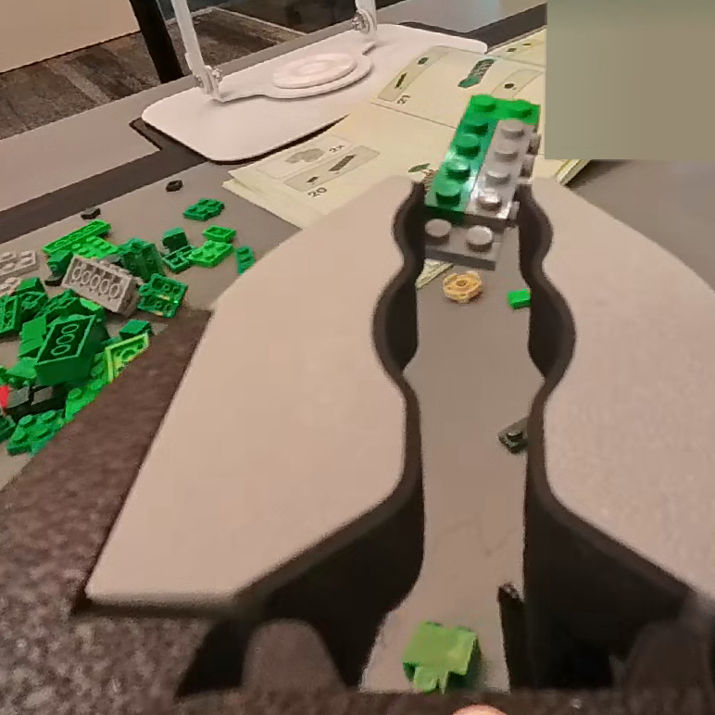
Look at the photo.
Q: From the camera, how far is point column 404, row 351? Use a full sentence.
A: Measured from the camera, point column 404, row 351 is 10.9 cm away.
Q: Estimate the camera's range to point column 552, row 612. Use a full sentence.
A: The depth of point column 552, row 612 is 8.0 cm.
Q: Range to point column 454, row 222? Use a full sentence.
A: The camera is separated from point column 454, row 222 by 13.9 cm.
Q: Based on this photo, what's the distance between point column 139, row 99 and point column 213, row 612? Use a full sentence.
A: The Euclidean distance from point column 139, row 99 to point column 213, row 612 measures 59.6 cm.
Q: Need depth of point column 371, row 408 from the camera. Use a full sentence.
A: The depth of point column 371, row 408 is 8.4 cm.
Q: From where this photo was taken, how far away is point column 139, row 99? Use a full sentence.
A: The depth at point column 139, row 99 is 59.6 cm.
Q: What's the range from the camera to point column 599, row 318? Use a full sentence.
A: Point column 599, row 318 lies at roughly 9.1 cm from the camera.
